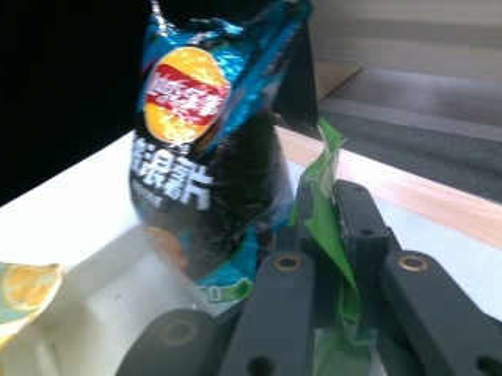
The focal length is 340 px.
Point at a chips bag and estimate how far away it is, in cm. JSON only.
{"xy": [210, 184], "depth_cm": 16.7}
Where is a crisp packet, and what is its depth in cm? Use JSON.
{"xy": [11, 289], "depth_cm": 23.0}
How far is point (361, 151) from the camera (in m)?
1.50
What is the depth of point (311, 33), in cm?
164.4
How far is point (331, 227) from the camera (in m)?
0.09
